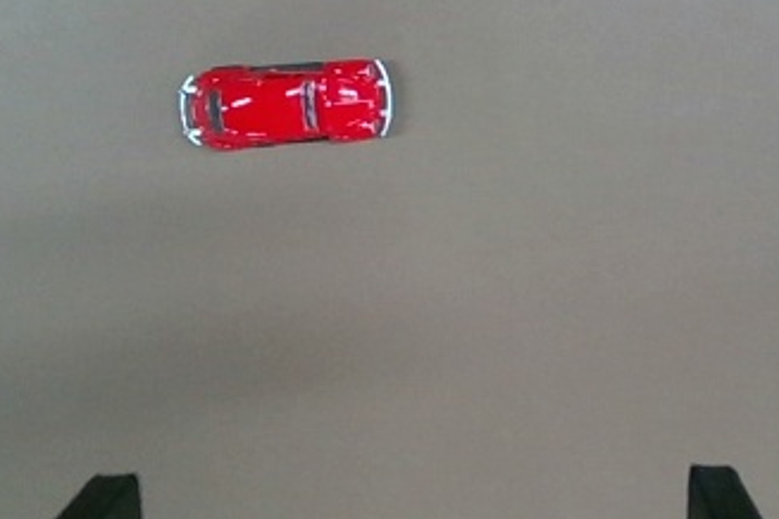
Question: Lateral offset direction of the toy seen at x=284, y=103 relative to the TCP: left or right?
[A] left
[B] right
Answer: [A] left

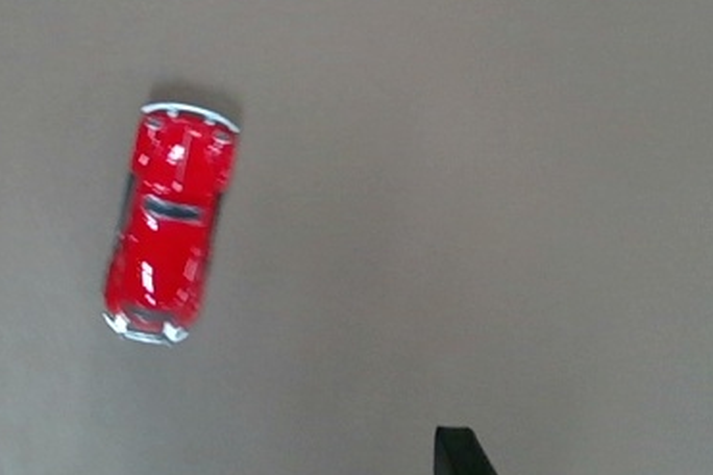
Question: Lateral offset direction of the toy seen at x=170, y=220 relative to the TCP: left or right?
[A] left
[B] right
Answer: [A] left

